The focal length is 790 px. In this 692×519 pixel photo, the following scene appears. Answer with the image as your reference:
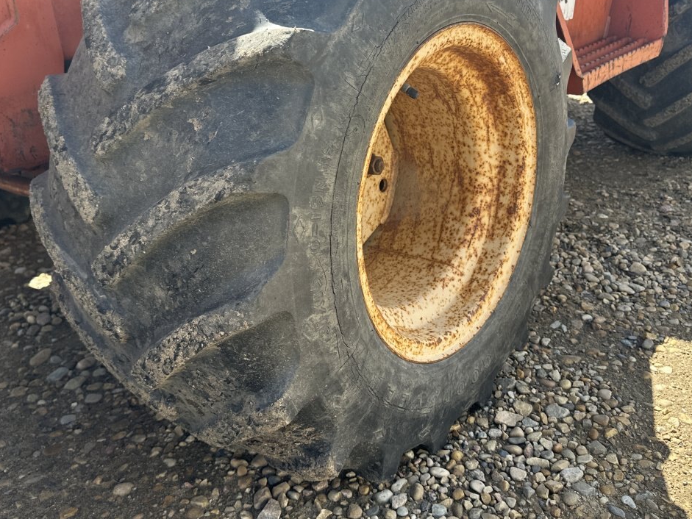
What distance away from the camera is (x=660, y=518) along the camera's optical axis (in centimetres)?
205

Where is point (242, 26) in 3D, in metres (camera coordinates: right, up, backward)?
(-0.20, 0.45, -1.50)

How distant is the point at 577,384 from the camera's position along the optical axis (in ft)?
8.35

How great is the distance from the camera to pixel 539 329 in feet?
9.30

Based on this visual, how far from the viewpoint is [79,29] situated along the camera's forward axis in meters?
1.98

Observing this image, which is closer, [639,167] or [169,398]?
[169,398]

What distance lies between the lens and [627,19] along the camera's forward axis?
357 centimetres

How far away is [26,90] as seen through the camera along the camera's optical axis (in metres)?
1.92

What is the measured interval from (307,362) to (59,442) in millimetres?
1056

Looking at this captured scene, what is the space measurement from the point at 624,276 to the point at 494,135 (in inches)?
47.8

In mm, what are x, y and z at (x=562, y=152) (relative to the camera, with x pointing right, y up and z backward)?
(661, 327, -2403)

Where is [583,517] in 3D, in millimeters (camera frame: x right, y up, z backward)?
(605, -654, -2052)

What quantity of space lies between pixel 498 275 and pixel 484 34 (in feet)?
2.32

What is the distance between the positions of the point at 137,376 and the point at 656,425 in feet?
5.13

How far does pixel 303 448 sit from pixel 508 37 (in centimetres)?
117

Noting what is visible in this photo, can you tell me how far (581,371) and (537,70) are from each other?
39.9 inches

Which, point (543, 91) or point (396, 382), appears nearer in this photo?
point (396, 382)

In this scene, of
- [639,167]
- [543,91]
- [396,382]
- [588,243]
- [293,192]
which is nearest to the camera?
[293,192]

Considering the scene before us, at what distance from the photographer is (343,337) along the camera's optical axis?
1694 mm

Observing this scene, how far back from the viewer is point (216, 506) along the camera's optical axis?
2039mm

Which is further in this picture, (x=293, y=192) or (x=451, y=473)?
(x=451, y=473)

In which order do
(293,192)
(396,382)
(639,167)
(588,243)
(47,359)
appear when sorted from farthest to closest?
(639,167), (588,243), (47,359), (396,382), (293,192)

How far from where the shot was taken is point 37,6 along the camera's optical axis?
188cm
